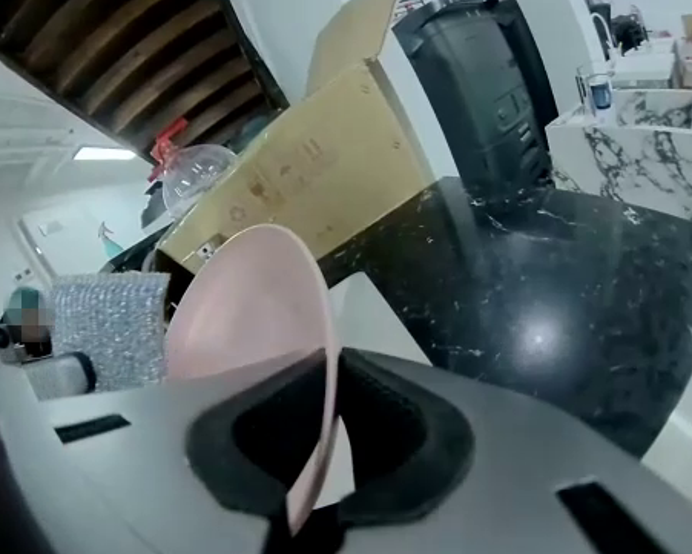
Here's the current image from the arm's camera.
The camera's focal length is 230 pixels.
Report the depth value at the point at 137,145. 134.6 centimeters, roughly.
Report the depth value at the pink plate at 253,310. 19.0 centimeters, roughly.
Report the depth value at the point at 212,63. 115.7 centimeters, roughly.
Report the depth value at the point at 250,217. 40.5 centimeters, roughly.
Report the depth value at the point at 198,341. 21.9 centimeters, roughly.
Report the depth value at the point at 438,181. 47.7 centimeters, roughly.
